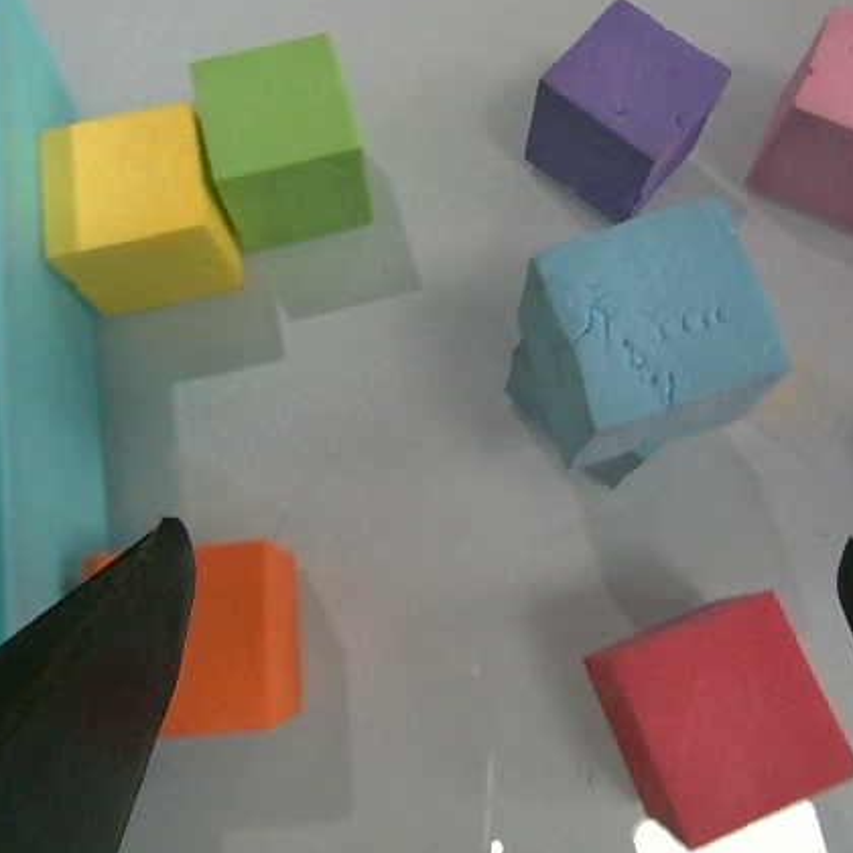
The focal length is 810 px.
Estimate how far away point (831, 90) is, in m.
0.333
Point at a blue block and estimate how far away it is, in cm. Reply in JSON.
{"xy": [652, 342], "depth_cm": 23.7}
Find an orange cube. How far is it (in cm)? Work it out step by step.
Position in the image: (242, 671)
Endpoints: (230, 545), (230, 732)
Apparent size = 732 − 545 = 187 px
Physical size ≈ 5.7 cm
Distance from the camera = focal length × physical size ÷ apparent size = 810 × 5.7 ÷ 187 = 24.7 cm
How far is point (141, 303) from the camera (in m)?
0.352
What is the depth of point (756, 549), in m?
0.327
